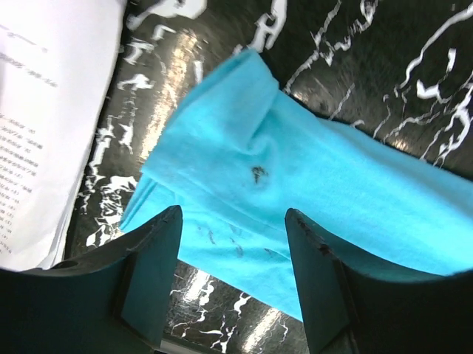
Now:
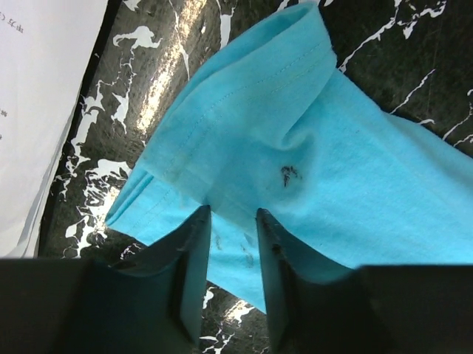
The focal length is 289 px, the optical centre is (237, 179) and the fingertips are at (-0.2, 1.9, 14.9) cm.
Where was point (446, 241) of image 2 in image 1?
[396, 220]
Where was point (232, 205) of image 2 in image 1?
[217, 201]
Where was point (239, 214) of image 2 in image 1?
[225, 210]
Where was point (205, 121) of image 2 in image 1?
[190, 136]
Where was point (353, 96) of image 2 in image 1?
[297, 109]
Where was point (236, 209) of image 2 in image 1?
[222, 205]
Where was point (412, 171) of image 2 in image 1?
[352, 162]
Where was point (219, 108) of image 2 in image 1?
[199, 126]
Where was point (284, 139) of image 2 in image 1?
[249, 146]
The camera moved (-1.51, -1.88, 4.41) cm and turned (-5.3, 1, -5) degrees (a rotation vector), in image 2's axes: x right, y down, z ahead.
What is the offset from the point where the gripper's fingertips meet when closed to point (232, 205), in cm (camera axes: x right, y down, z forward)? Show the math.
Match in image 1: (217, 201)
Lens distortion: small
Corrected for the turn = (217, 201) rotated by (5.3, -1, 5) degrees = (211, 172)
Disparity in y = 172 − 205 = -33 px
Pixels from centre = 172 − 179 = -7 px
Depth = (focal length × move down − pixels from centre × move ahead) ÷ disparity = (289 × (-1.88) − (-7) × 4.41) ÷ (-33) = (-543.32 − (-30.87)) ÷ (-33) = -512.45 ÷ (-33) = 15.5 cm
Right of the camera = (x − centre x) × depth ÷ focal length = (232 − 237) × 15.5 ÷ 289 = -0.3 cm
Down from the camera = (y − centre y) × depth ÷ focal length = (205 − 179) × 15.5 ÷ 289 = 1.4 cm
From the fingertips = (right, down, depth) − fingertips = (-0.3, 1.4, 15.5) − (-0.2, 1.9, 14.9) = (-0.1, -0.5, 0.6) cm
Between the fingers? maybe
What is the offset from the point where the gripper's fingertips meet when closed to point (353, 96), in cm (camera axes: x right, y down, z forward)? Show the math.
Match in image 1: (297, 109)
Lens distortion: small
Corrected for the turn = (297, 109) rotated by (5.3, -1, 5) degrees = (300, 86)
Disparity in x = 300 − 353 = -53 px
Pixels from centre = 300 − 237 = 63 px
Depth = (focal length × move right − pixels from centre × move ahead) ÷ disparity = (289 × (-1.51) − 63 × 4.41) ÷ (-53) = (-436.39 − 277.83) ÷ (-53) = -714.22 ÷ (-53) = 13.5 cm
Right of the camera = (x − centre x) × depth ÷ focal length = (353 − 237) × 13.5 ÷ 289 = 5.4 cm
Down from the camera = (y − centre y) × depth ÷ focal length = (96 − 179) × 13.5 ÷ 289 = -3.9 cm
From the fingertips = (right, down, depth) − fingertips = (5.4, -3.9, 13.5) − (-0.2, 1.9, 14.9) = (5.6, -5.8, -1.4) cm
Between the fingers? no
